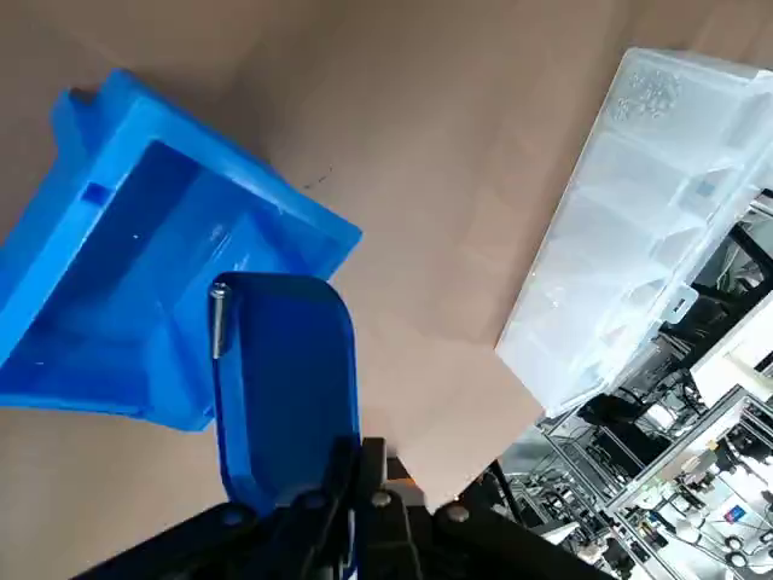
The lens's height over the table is 0.239 m.
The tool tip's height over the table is 0.172 m.
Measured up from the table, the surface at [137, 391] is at 0.038 m.
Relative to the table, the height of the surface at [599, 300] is 0.081 m.
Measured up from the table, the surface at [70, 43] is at 0.000 m.
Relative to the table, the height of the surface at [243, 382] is 0.135 m.
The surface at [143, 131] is 0.078 m above the table.
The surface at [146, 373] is 0.026 m above the table.
